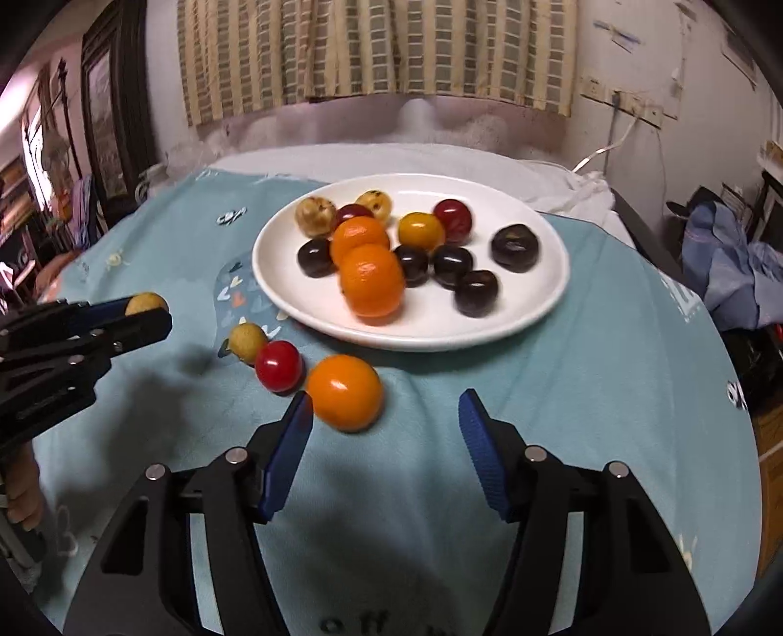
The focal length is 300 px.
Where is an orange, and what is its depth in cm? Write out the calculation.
Pixel: (346, 399)
Opposite edges: (331, 355), (361, 430)
Apparent size = √((361 − 331)² + (430 − 355)²) = 81 px
Actual size ≈ 4.0 cm
Distance from the camera = focal length × actual size ÷ apparent size = 300 × 4.0 ÷ 81 = 14.8 cm
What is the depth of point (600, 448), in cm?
11.7
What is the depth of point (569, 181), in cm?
40.2
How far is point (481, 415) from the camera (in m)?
0.10
